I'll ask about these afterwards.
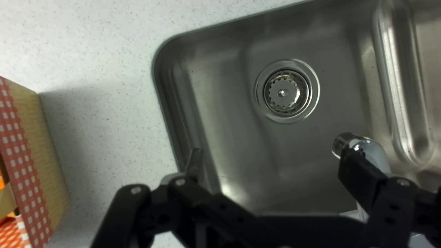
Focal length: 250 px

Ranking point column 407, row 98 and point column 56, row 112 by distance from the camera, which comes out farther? Point column 407, row 98.
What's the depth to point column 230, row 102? About 457 mm.
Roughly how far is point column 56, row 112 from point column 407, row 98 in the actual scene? About 525 mm.
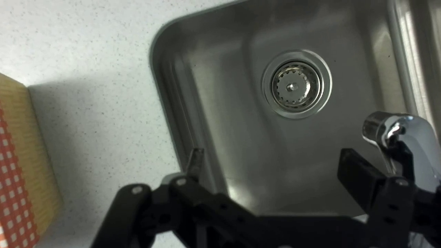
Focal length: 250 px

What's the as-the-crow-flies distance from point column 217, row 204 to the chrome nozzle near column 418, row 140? About 114 mm.
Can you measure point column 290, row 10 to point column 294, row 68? About 93 mm.
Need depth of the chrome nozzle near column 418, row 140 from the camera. About 132 mm.
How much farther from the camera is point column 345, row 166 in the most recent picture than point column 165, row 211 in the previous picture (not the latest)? 39 mm.
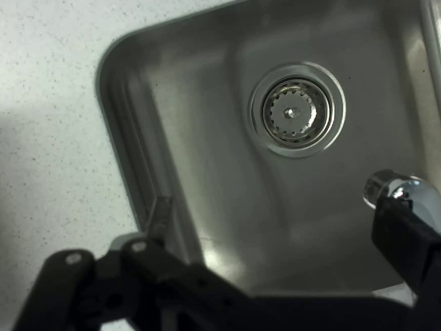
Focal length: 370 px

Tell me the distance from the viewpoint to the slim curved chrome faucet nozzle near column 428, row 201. About 169 mm.
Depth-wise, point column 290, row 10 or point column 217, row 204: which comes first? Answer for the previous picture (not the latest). Point column 217, row 204.
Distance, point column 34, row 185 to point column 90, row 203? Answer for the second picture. About 63 mm.
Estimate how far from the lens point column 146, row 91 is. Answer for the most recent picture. About 430 mm.
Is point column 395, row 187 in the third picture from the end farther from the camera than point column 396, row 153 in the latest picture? No.
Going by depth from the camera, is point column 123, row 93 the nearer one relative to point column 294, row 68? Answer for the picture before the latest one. Yes.
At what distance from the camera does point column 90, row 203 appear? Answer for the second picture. About 291 mm.
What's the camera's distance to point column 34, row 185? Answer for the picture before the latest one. About 245 mm.
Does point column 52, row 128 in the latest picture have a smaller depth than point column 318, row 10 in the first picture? Yes.
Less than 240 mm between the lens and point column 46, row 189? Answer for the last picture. No.
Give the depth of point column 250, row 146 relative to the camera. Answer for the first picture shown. About 471 mm.
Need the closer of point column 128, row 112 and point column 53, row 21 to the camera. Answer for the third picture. Point column 53, row 21.
